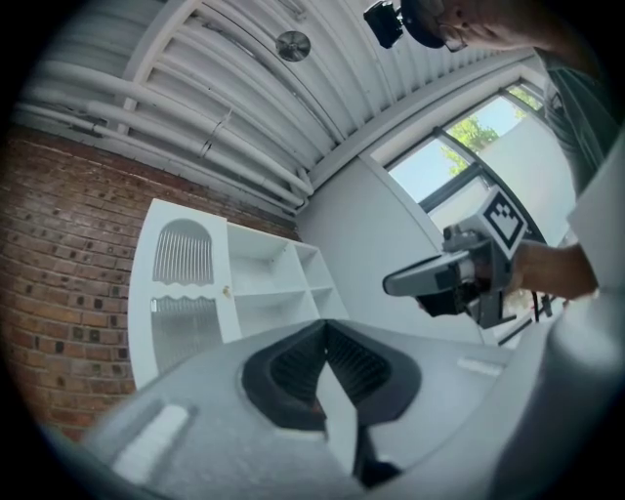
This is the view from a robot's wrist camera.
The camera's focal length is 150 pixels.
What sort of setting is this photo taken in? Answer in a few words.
An indoor room with large windows
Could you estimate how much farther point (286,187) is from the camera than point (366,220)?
Around 0.3 meters.
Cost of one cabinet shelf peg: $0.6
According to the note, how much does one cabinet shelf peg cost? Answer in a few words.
$0.6 per peg
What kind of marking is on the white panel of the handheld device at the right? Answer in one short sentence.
It has a black and white square marker pattern, like a fiducial tag.
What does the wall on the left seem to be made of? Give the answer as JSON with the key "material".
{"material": "brick"}
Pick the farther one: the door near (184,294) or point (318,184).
Point (318,184).
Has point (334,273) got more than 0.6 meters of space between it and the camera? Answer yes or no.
Yes.
